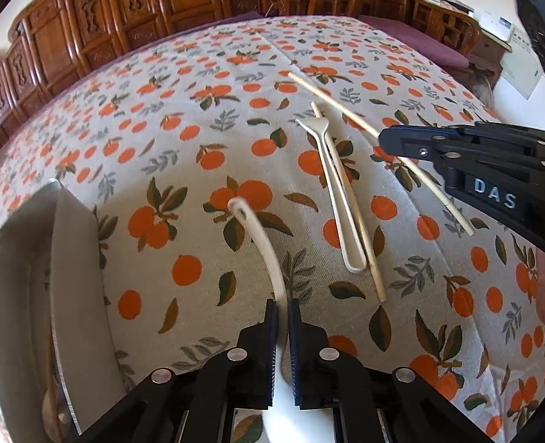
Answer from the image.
**Judging from the image, how far is the surface at column 122, row 100 from the surface at column 108, row 266 (m)? Reply in plain English.**
About 0.269 m.

**Judging from the image, how far is the surface at column 367, row 125 from the surface at column 98, row 313 (m)? Reply in plain English.**
About 0.266 m.

**Judging from the image, how far is the surface at column 276, row 416 from the surface at column 205, row 132 (m)? Reply in plain English.**
About 0.227 m.

**What's the camera depth reading for the surface at column 122, row 100 (m)? Reply in plain English.**
Estimated at 0.281 m.

**Which is further off, the surface at column 276, row 416 or the surface at column 108, row 266? Reply in plain English.**
I think the surface at column 108, row 266.

**How much further away from here is the surface at column 205, row 132 than the surface at column 98, row 313 (m)? Reply in plain English.**
Something like 0.088 m.

